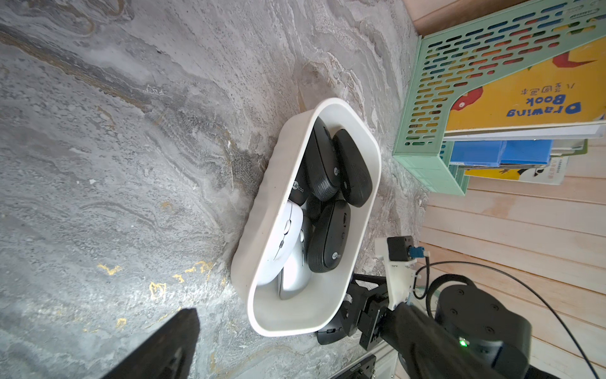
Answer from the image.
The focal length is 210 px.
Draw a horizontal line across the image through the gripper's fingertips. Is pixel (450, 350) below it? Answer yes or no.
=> Yes.
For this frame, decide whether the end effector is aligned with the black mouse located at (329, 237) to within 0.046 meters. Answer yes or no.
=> No.
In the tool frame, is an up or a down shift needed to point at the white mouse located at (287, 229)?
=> In the gripper's own frame, pointing straight at the white mouse located at (287, 229) requires the gripper to move down.
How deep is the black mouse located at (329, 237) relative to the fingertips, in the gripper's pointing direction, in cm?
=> The black mouse located at (329, 237) is 15.1 centimeters ahead.
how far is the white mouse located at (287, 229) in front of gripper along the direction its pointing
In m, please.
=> Around 0.124 meters to go.
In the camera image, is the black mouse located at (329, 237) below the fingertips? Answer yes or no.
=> No.
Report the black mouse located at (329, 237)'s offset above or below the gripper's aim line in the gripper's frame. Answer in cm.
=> In gripper coordinates, the vertical correction needed to align with the black mouse located at (329, 237) is 7.8 centimeters down.
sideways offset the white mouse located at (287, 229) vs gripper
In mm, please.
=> It comes to 11 millimeters to the left.
